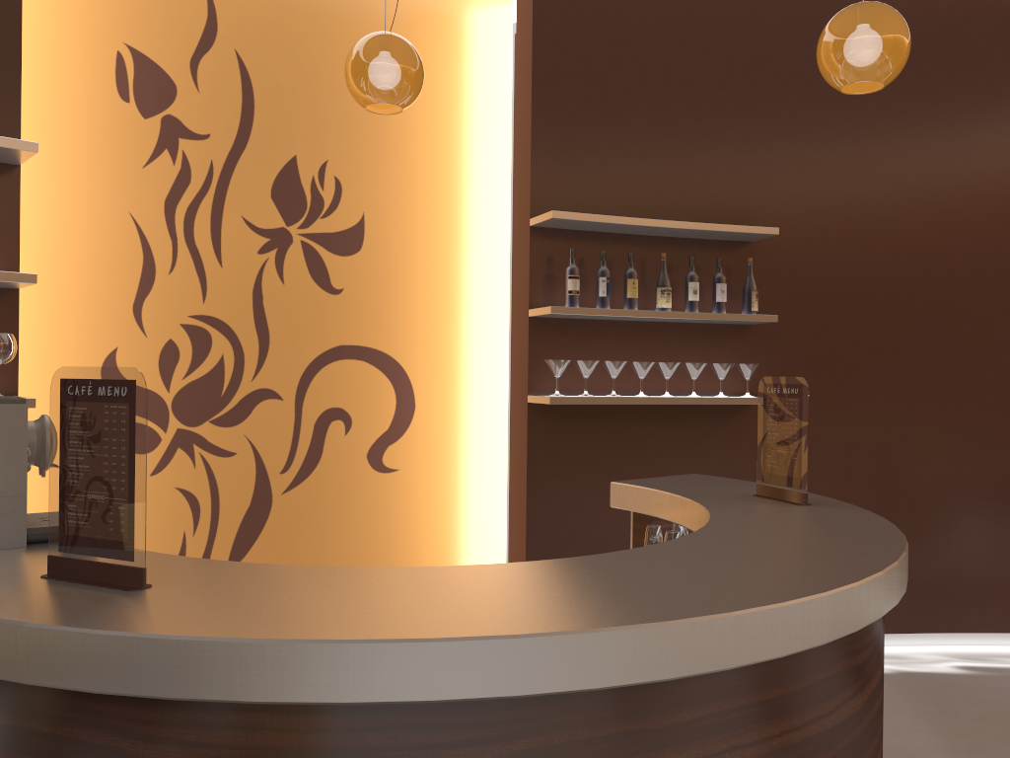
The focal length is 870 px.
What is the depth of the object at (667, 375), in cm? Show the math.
Edges: (668, 362), (667, 395)
True span ≈ 16.7 cm
Span in pixels = sqrt((668 - 667)^2 + (395 - 362)^2) = 33 px
Depth = focal length * true span / span in pixels = 870 * 16.7 / 33 = 440.3 cm
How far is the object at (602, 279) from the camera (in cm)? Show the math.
Edges: (604, 250), (602, 308)
True span ≈ 28.7 cm
Span in pixels = sqrt((604 - 602)^2 + (308 - 250)^2) = 58 px
Depth = focal length * true span / span in pixels = 870 * 28.7 / 58 = 430.5 cm
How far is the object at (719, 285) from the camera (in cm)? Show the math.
Edges: (719, 257), (719, 313)
True span ≈ 28.7 cm
Span in pixels = 313 - 257 = 56 px
Depth = focal length * true span / span in pixels = 870 * 28.7 / 56 = 445.9 cm
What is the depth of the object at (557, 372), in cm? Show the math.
Edges: (557, 359), (557, 395)
True span ≈ 17.7 cm
Span in pixels = 395 - 359 = 36 px
Depth = focal length * true span / span in pixels = 870 * 17.7 / 36 = 427.8 cm
